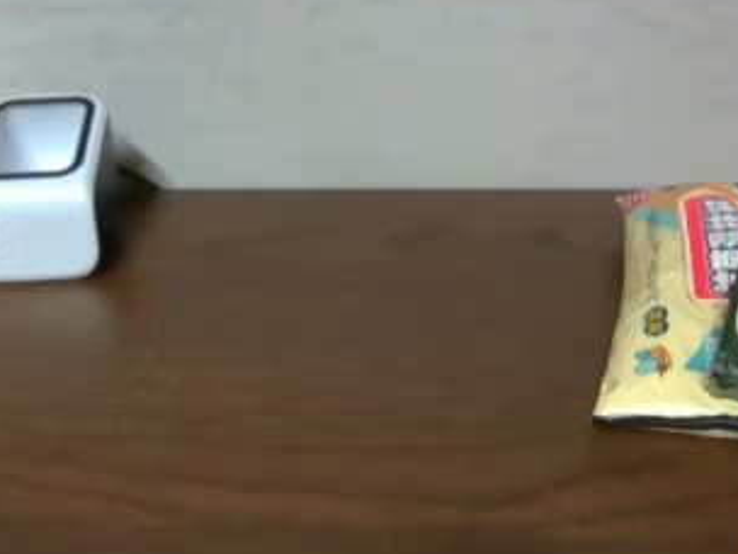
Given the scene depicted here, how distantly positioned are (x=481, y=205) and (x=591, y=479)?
285 millimetres

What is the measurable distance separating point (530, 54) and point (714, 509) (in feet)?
1.121

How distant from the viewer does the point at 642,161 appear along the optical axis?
0.595 m

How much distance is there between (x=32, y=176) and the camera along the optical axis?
1.539ft

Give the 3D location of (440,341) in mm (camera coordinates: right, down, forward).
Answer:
(39, 36, 435)

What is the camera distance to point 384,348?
428 mm

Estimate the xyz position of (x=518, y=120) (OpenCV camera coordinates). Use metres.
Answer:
(0.108, -0.113, 0.582)

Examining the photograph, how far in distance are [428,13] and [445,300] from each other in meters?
0.207

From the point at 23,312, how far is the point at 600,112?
0.414 meters

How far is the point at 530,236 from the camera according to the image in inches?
21.41

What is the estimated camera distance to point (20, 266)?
0.480m

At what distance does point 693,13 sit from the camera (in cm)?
54.2

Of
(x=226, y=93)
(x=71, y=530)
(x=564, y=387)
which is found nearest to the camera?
(x=71, y=530)

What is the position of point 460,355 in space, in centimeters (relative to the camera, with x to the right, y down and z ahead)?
(4.8, 4.2, 42.1)

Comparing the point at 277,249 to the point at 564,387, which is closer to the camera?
the point at 564,387

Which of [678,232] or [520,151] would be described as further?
[520,151]

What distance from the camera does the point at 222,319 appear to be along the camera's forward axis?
1.485 ft

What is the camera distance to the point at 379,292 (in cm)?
48.0

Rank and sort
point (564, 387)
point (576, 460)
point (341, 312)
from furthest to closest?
point (341, 312)
point (564, 387)
point (576, 460)

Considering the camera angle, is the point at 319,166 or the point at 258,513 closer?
the point at 258,513

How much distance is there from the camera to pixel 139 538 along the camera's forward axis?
31.1 cm

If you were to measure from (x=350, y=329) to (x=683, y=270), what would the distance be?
176 mm

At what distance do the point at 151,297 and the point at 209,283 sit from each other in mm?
37
